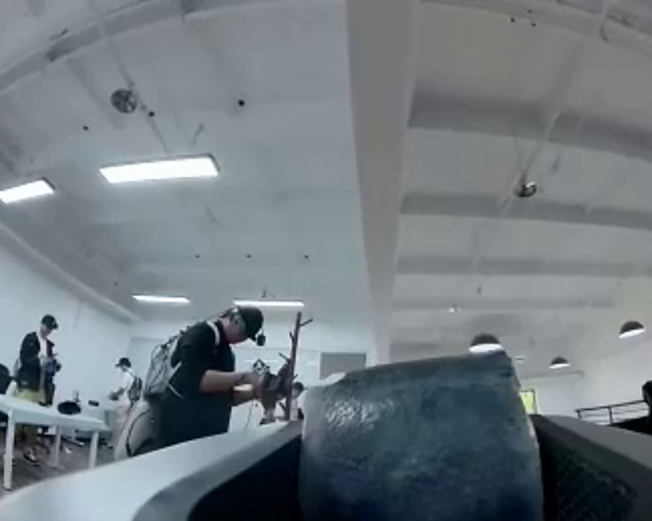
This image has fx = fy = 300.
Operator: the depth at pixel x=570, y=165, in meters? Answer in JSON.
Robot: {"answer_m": 2.76}
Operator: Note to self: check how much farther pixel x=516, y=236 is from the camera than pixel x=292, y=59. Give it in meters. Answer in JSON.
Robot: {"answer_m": 1.63}
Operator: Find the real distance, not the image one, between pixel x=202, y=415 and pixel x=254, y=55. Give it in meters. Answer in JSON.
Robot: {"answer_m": 2.71}
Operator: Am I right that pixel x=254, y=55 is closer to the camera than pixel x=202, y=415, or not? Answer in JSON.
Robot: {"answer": false}
